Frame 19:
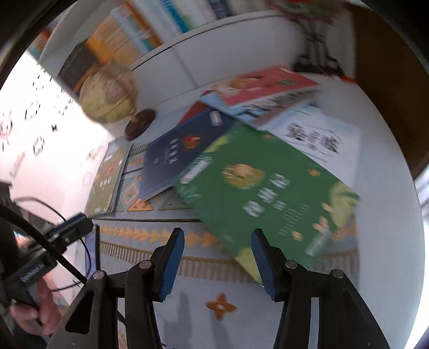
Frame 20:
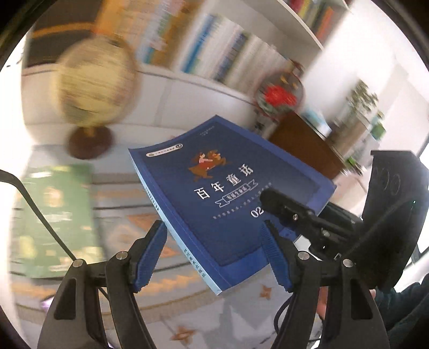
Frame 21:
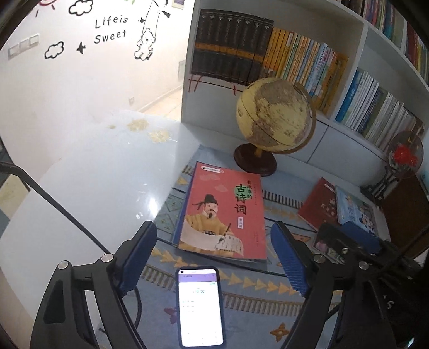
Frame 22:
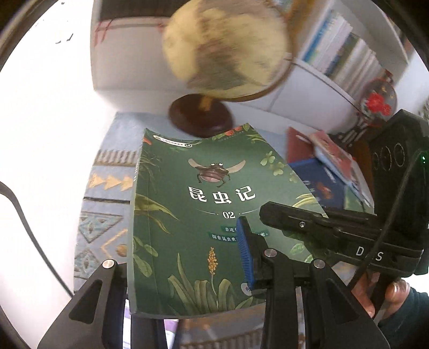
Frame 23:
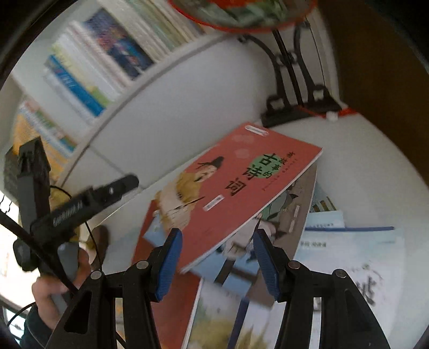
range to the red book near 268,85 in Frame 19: 298 millimeters
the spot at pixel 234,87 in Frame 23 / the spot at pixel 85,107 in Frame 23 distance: 296 millimeters
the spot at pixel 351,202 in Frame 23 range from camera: 144 millimeters
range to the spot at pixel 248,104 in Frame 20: 571 millimeters
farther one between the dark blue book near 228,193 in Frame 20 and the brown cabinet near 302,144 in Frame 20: the brown cabinet
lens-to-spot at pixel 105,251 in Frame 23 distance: 324 millimeters
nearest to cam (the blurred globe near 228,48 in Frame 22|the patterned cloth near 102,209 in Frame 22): the blurred globe
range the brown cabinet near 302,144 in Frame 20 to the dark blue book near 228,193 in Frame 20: 579 millimeters
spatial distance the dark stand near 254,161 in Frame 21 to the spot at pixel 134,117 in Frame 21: 492 millimeters
